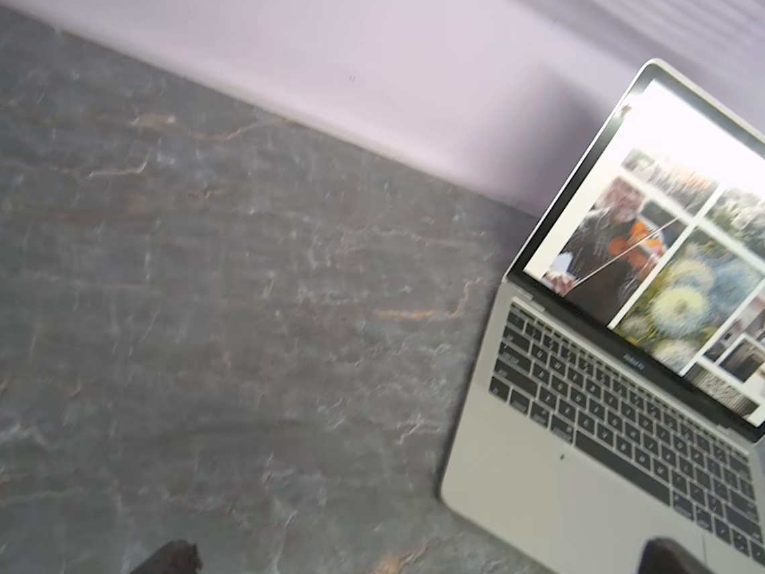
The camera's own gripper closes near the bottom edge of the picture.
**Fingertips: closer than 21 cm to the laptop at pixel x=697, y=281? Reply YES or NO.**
NO

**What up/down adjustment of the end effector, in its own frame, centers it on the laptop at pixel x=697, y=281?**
7.6 cm down

